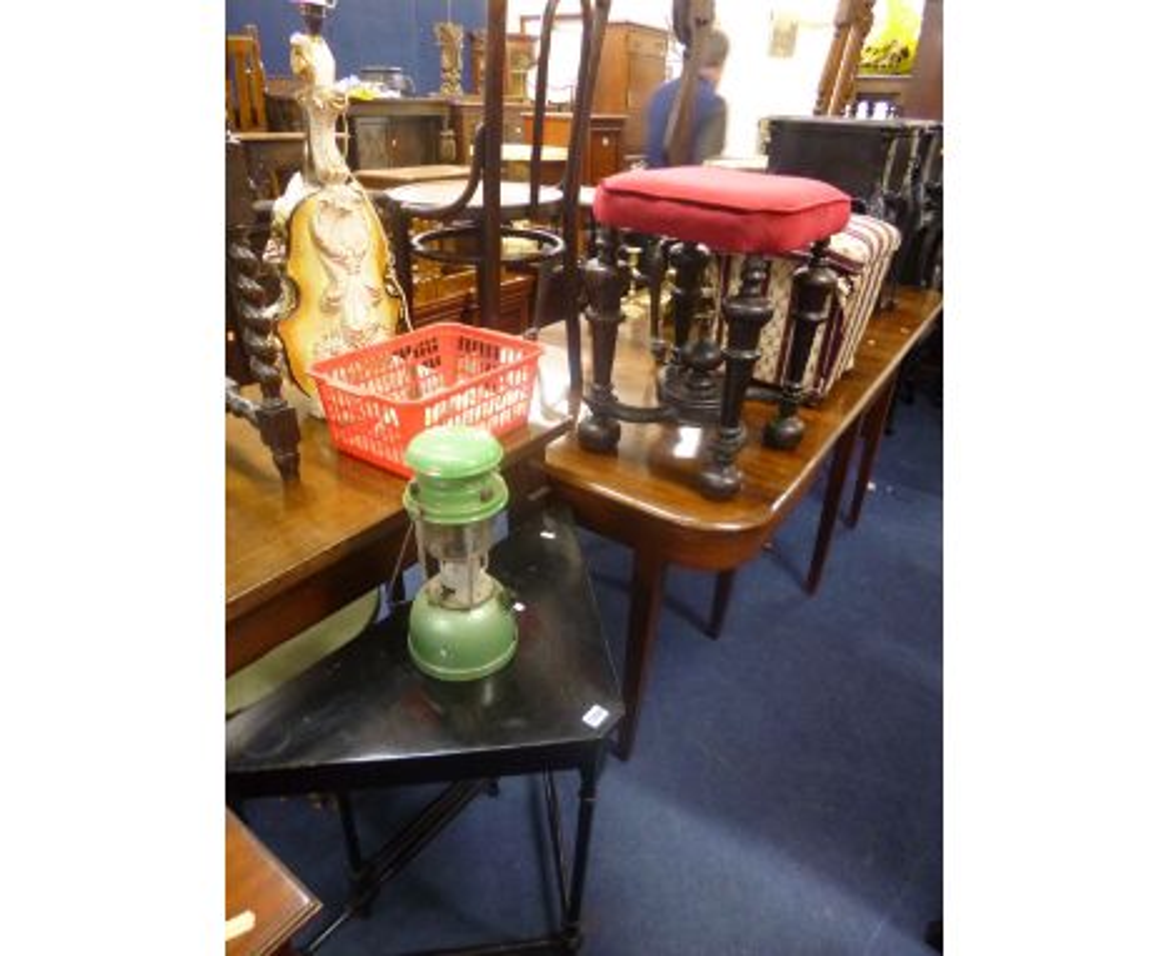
**Say the depth of the black table top at (434, 714). Answer in m.**
1.1 m.

**How far back from the lens is the red stool cushion (m)?**
1.2 m.

**Is the green tilley lamp at (459, 554) farther from the camera than the red upholstered stool? (yes/no)**
No.

**Would you say point (831, 764) or point (288, 727) is farther from the camera?**
Point (831, 764).

**what is distance of point (729, 496) to the camera
Answer in m.**
1.4 m.

